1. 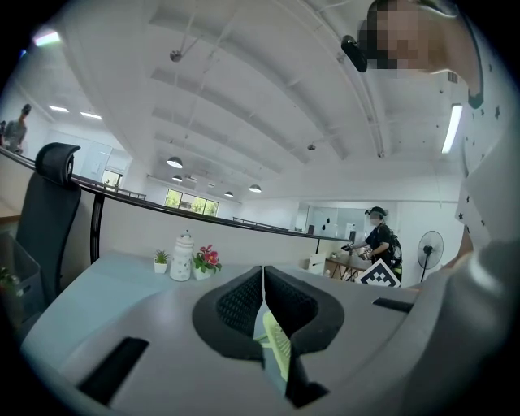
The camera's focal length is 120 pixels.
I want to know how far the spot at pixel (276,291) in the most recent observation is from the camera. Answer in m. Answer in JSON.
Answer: {"result_m": 0.08}
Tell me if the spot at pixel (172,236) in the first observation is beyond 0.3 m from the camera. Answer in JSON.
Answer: {"result": true}
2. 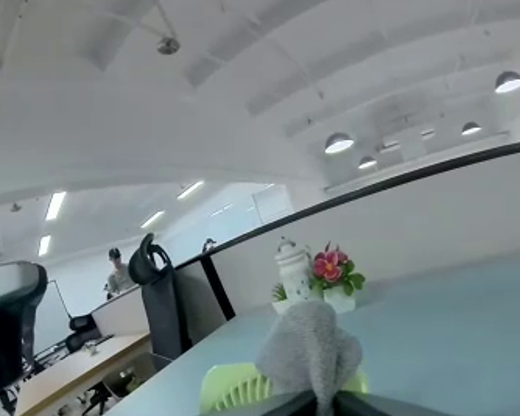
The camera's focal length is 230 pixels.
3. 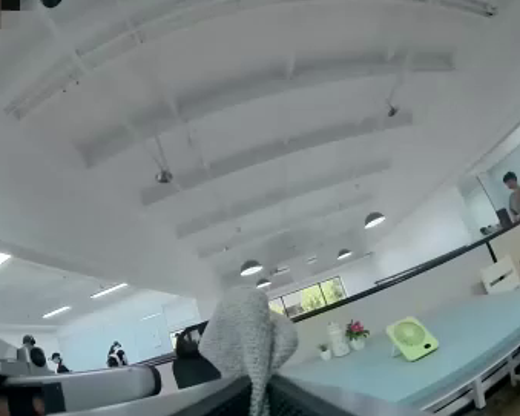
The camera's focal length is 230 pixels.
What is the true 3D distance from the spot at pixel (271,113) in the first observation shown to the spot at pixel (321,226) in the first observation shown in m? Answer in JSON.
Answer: {"result_m": 4.74}
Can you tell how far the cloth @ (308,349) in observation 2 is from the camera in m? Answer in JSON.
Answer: {"result_m": 0.09}
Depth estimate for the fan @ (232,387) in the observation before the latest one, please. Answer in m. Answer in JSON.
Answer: {"result_m": 0.14}
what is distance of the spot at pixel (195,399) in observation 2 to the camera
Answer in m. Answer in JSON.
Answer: {"result_m": 0.33}
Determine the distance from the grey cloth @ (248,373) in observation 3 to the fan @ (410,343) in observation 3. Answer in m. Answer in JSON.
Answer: {"result_m": 0.82}
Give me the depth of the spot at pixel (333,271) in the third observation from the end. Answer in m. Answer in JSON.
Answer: {"result_m": 1.42}
